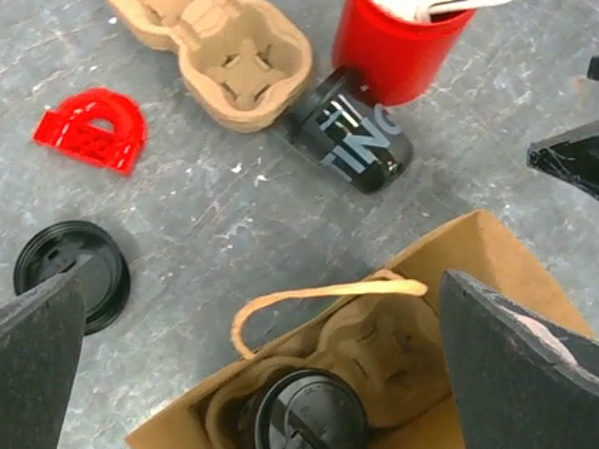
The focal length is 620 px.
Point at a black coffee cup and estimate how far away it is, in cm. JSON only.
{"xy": [347, 133], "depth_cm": 52.4}
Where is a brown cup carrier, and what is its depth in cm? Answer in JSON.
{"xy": [241, 47], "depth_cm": 58.5}
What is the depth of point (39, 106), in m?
0.608
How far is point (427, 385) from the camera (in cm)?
50.9
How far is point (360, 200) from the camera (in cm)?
58.9
